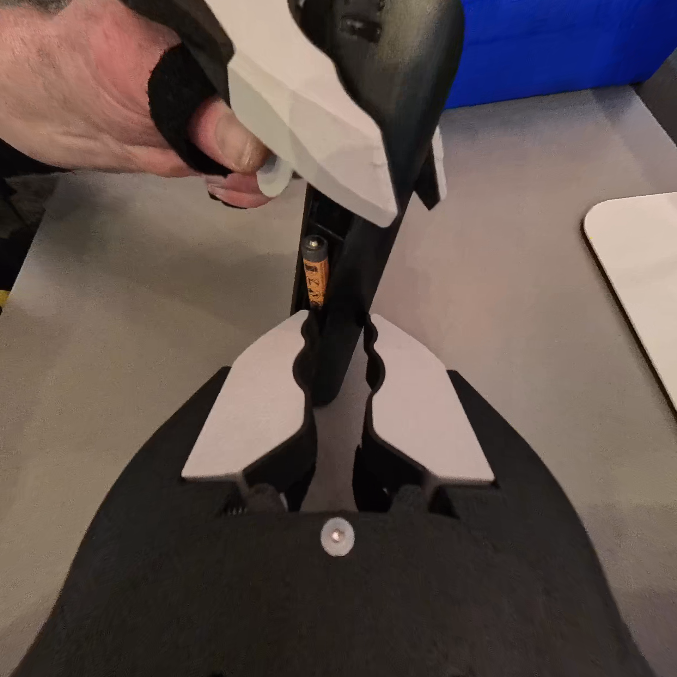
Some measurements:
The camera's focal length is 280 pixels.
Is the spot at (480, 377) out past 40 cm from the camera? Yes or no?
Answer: No
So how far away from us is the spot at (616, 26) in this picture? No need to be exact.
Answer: 23 cm
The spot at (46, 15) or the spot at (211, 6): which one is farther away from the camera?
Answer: The spot at (46, 15)
